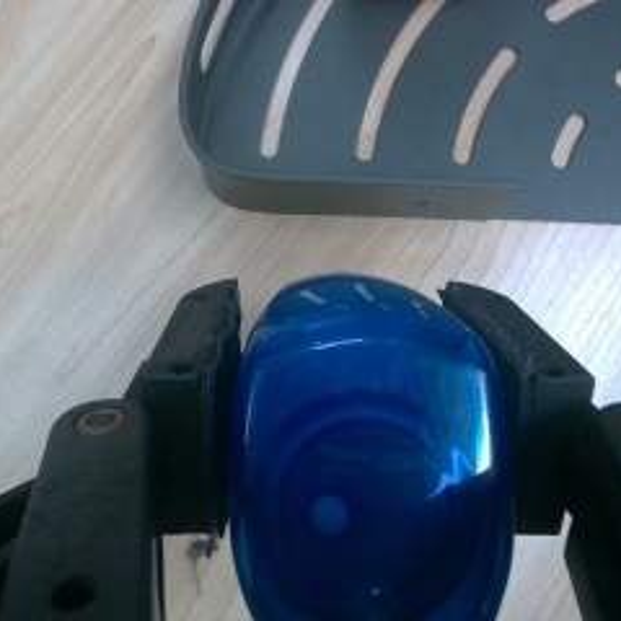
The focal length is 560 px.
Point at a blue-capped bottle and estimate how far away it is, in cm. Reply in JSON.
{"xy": [371, 500], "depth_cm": 7.6}
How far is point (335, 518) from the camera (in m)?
0.076
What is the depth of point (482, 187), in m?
0.195
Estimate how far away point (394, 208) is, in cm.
22.2
